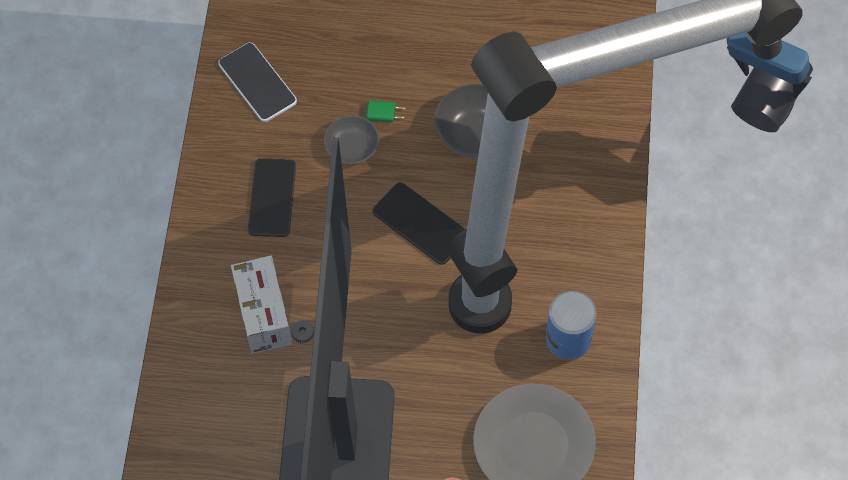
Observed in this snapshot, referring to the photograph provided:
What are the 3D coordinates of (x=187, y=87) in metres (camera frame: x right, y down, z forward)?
(-0.545, -0.351, 4.015)

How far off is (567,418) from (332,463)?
38.8 centimetres

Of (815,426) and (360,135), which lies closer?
(360,135)

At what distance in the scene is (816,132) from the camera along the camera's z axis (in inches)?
155.13

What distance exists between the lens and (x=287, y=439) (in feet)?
8.97

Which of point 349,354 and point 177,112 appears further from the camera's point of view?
point 177,112

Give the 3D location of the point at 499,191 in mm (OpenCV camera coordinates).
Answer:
(106, -68, 2446)

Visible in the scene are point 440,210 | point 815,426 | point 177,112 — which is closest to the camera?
point 440,210

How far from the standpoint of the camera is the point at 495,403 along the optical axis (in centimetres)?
274.7

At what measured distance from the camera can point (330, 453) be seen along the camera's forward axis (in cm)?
258.0

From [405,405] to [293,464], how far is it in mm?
201

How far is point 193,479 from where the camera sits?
2.72m

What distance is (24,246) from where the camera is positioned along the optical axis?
3.84 metres

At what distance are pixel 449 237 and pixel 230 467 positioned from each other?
52.5 cm

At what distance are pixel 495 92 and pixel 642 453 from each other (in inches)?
61.65

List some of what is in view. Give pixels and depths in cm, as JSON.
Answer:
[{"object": "box", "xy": [261, 304], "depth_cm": 276.7}, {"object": "charger", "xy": [382, 111], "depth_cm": 298.9}]

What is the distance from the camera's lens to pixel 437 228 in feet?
9.51

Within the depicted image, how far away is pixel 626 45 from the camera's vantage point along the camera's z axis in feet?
7.55
